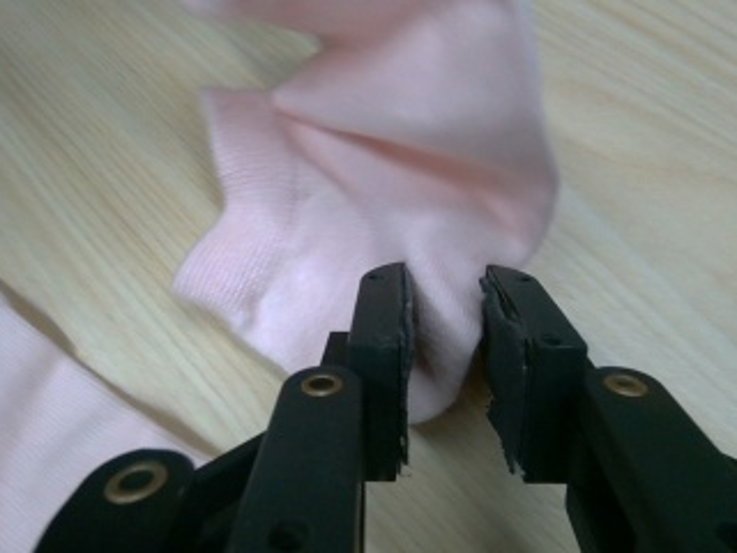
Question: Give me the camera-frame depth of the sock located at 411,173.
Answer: 0.106 m

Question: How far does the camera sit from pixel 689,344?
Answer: 0.109 m

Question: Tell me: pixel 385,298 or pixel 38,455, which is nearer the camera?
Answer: Pixel 385,298

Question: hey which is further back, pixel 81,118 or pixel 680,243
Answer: Pixel 81,118

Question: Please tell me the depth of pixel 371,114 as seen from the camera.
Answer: 0.108 m

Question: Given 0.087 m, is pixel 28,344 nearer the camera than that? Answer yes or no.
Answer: No

